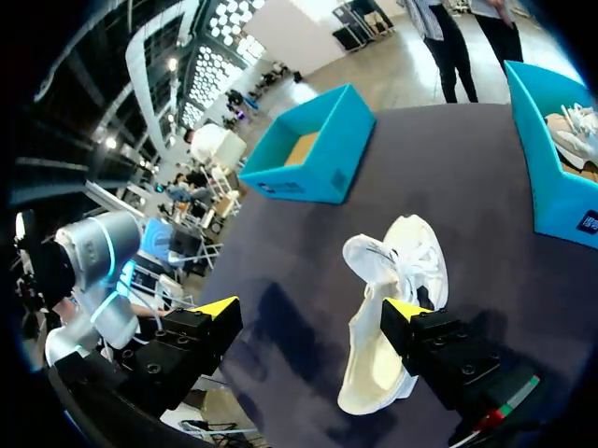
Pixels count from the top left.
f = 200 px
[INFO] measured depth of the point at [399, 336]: 8.6 cm
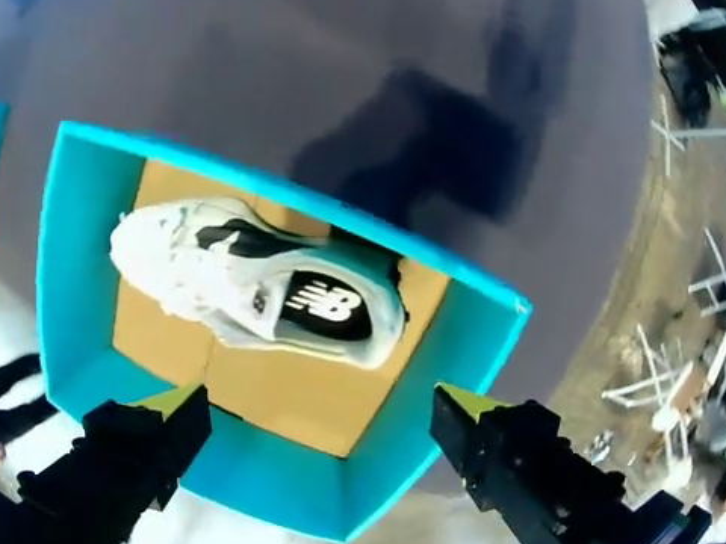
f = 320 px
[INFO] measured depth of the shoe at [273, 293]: 21.2 cm
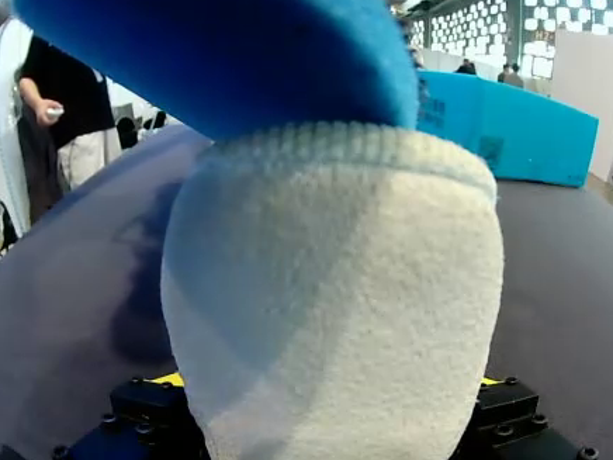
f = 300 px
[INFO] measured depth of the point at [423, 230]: 4.6 cm
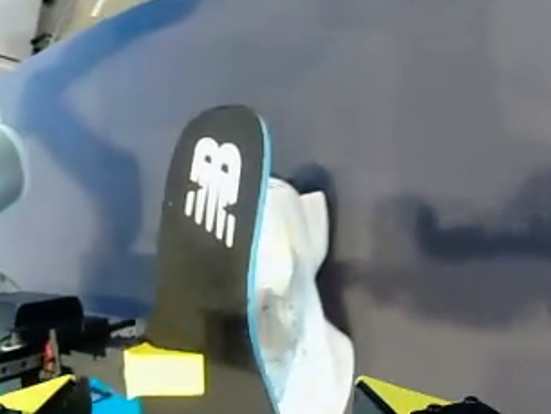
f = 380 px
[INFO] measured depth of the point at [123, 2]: 166.9 cm
